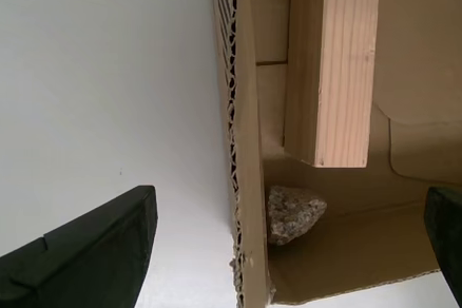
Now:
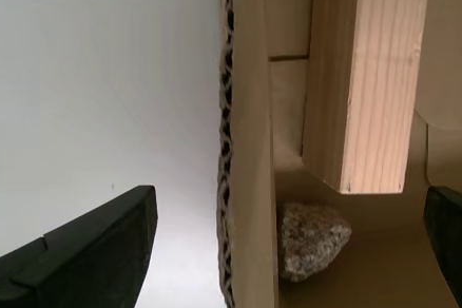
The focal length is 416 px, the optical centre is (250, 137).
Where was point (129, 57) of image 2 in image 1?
[137, 62]
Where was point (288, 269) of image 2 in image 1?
[274, 233]
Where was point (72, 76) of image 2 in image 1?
[89, 78]
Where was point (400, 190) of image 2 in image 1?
[364, 165]
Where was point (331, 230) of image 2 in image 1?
[309, 203]
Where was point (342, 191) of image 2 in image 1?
[316, 165]
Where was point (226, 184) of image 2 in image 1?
[232, 105]
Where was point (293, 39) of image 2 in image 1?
[275, 48]
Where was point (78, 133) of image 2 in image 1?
[93, 127]
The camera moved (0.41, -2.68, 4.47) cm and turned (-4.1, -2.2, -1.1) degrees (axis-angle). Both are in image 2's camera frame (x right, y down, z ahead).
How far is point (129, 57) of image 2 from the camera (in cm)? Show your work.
Match in image 1: (137, 62)
Lens distortion: small
Without the rotation = (137, 62) rotated by (4.1, 2.2, 1.1) degrees = (154, 30)
Parallax in y = 30 - 57 = -27 px
Pixels from centre = 30 - 137 = -107 px
Depth = (focal length * move down - pixels from centre * move ahead) / parallax = (416 * (-2.68) - (-107) * 4.47) / (-27) = (-1114.88 - (-478.29)) / (-27) = -636.59 / (-27) = 23.6 cm
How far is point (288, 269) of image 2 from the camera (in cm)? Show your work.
Match in image 1: (274, 233)
Lens distortion: small
Without the rotation = (274, 233) rotated by (4.1, 2.2, 1.1) degrees = (288, 203)
Parallax in y = 203 - 269 = -66 px
Pixels from centre = 203 - 137 = 66 px
Depth = (focal length * move down - pixels from centre * move ahead) / parallax = (416 * (-2.68) - 66 * 4.47) / (-66) = (-1114.88 - 295.02) / (-66) = -1409.9 / (-66) = 21.4 cm
